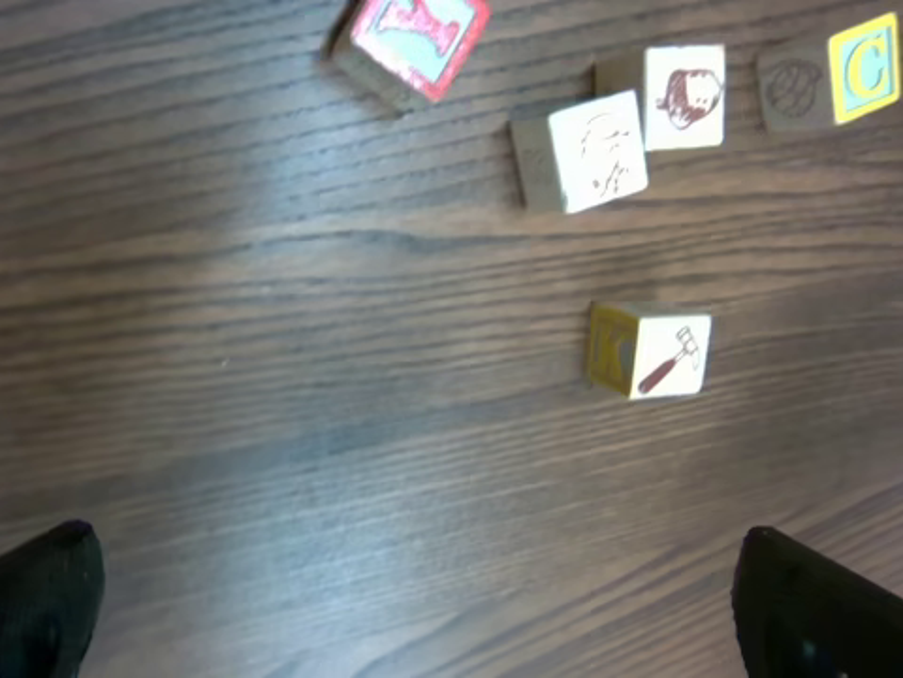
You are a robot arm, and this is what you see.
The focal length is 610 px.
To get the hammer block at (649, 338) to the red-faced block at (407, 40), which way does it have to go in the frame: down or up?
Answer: up
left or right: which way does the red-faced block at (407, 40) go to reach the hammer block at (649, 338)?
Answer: right
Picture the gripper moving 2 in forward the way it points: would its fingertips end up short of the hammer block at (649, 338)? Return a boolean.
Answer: true
